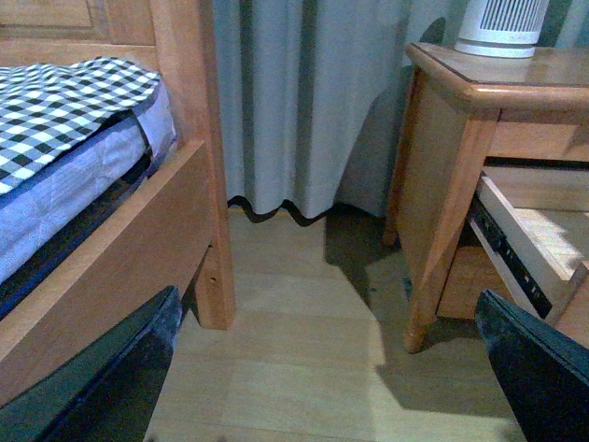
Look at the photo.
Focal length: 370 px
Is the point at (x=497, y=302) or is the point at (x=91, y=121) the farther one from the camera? The point at (x=91, y=121)
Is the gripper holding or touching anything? No, the gripper is open and isn't holding anything.
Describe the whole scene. A wooden bed frame with a mattress and a checkered cloth stands on the left, and a wooden piece of furniture with an open drawer stands on the right with a white object on top. Between them is a bare, pale floor with a grey-blue curtain behind it. Two dark gripper fingers reach in from the lower corners.
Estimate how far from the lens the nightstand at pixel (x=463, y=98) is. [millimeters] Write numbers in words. Four hundred thirty-four millimetres
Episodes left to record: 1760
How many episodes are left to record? 1760 episodes
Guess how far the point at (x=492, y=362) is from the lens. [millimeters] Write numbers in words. Ninety-three millimetres
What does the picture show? It shows a bedroom corner with a wooden bed, a curtain and a wooden nightstand with its drawer open, seen from between two dark gripper fingers.
